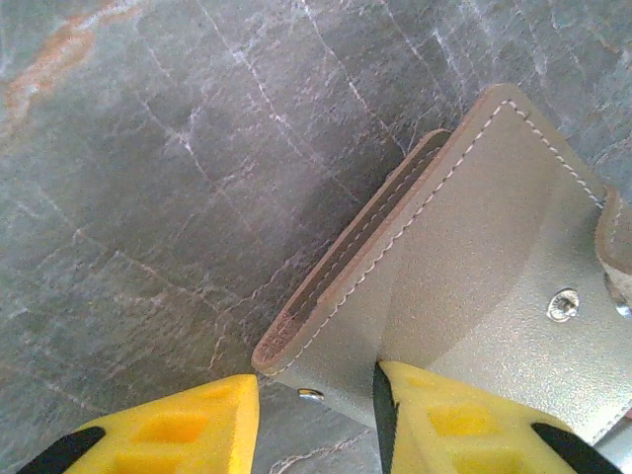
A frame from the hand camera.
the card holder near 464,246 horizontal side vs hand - right
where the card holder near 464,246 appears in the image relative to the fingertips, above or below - above
